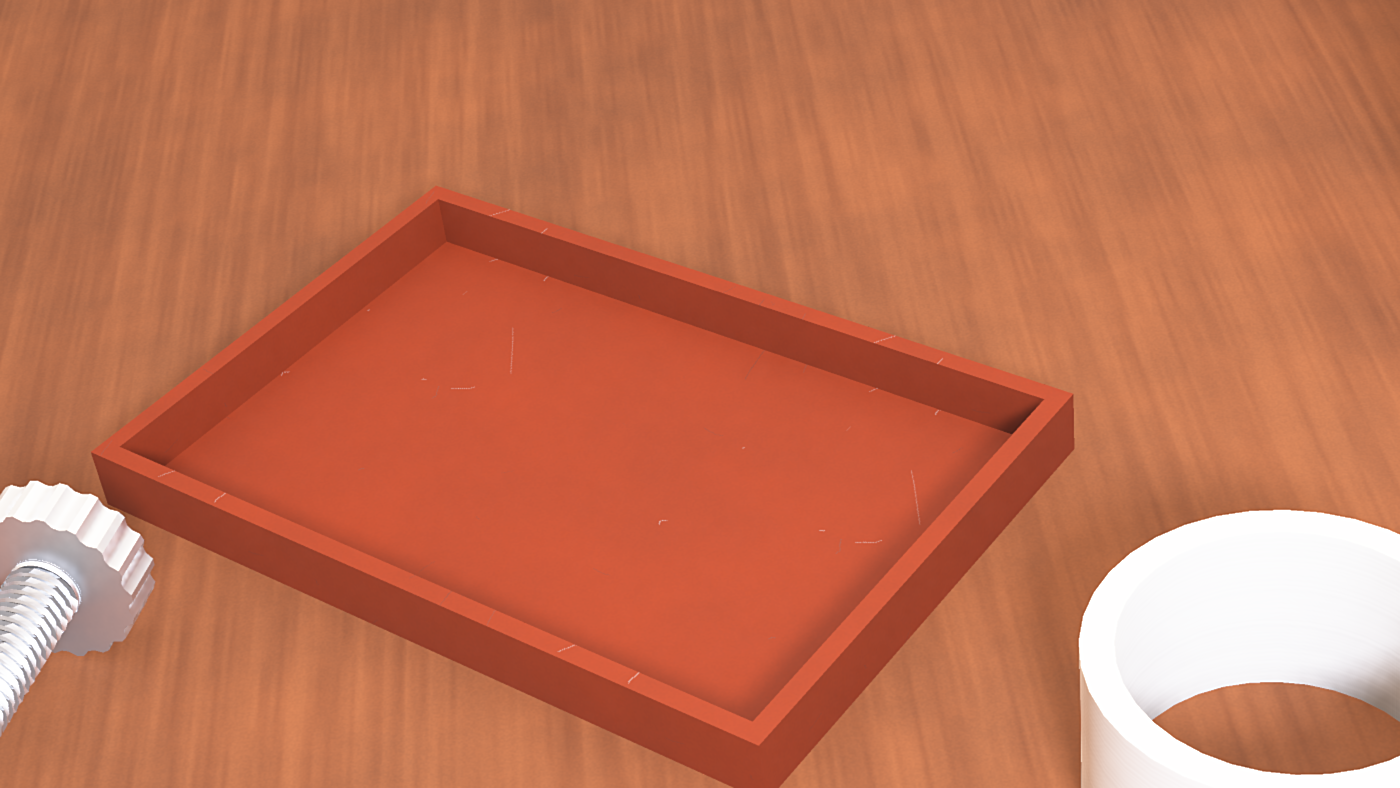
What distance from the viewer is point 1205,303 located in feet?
2.384

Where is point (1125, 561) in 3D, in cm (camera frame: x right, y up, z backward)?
(9.7, -3.8, -57.3)

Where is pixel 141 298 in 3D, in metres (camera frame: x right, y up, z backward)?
(-0.175, 0.030, -0.786)

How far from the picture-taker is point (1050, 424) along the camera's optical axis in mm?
663

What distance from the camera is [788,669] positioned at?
62.1cm

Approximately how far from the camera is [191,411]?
71.5 cm

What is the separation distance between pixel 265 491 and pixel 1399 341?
0.320 metres

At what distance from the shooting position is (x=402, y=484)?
0.695m

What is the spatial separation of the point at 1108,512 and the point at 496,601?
0.162 meters

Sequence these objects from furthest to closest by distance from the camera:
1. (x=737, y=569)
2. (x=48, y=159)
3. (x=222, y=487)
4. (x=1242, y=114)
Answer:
(x=48, y=159) → (x=1242, y=114) → (x=222, y=487) → (x=737, y=569)

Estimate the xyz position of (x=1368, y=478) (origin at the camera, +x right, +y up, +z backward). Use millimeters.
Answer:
(176, -22, -659)

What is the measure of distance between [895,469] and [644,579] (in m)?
0.077

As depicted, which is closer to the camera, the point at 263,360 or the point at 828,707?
the point at 828,707

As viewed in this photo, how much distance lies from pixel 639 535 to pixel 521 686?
0.198 ft

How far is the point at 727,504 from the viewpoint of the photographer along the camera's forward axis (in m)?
0.673

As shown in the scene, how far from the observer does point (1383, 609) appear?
57.6cm

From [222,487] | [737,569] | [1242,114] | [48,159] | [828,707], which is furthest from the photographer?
[48,159]

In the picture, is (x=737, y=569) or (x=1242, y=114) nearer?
(x=737, y=569)

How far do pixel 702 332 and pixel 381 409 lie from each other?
0.096 m

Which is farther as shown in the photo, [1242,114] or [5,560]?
[1242,114]

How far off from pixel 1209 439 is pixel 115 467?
0.299m

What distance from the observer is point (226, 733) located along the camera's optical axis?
628 mm

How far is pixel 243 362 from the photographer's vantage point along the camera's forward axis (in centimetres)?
72.7
